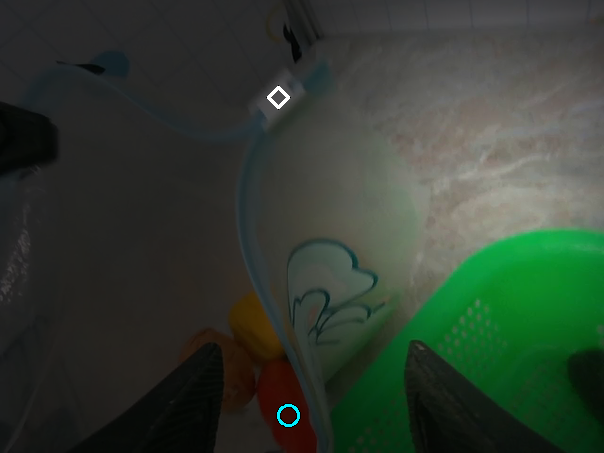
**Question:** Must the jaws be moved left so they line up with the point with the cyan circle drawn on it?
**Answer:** yes

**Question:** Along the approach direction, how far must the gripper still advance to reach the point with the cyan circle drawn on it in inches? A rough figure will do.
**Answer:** 3 inches

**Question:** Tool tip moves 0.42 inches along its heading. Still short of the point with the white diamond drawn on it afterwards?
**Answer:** yes

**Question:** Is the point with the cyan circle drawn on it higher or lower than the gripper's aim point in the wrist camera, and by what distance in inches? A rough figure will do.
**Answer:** down 5 inches

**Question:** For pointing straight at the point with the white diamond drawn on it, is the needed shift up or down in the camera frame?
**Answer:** up

